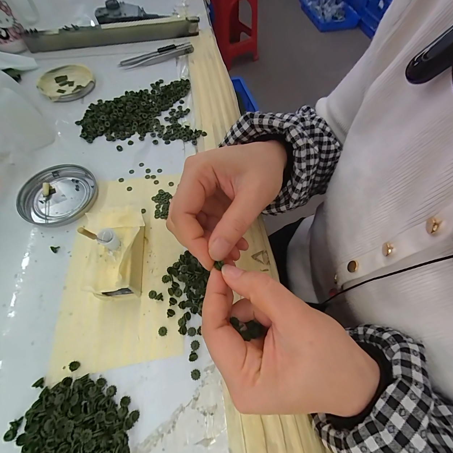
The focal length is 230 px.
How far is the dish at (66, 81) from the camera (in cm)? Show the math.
Opposite edges: (38, 89), (94, 77)
Actual span ≈ 9.0 cm
Apparent span = √((94 - 38)² + (89 - 77)²) = 57 px
Depth = focal length × actual span / apparent span = 230 × 9.0 / 57 = 36.3 cm
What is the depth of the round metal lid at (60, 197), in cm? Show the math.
Opposite edges: (17, 195), (97, 195)
Actual span ≈ 9.0 cm
Apparent span = 97 - 17 = 80 px
Depth = focal length × actual span / apparent span = 230 × 9.0 / 80 = 25.9 cm
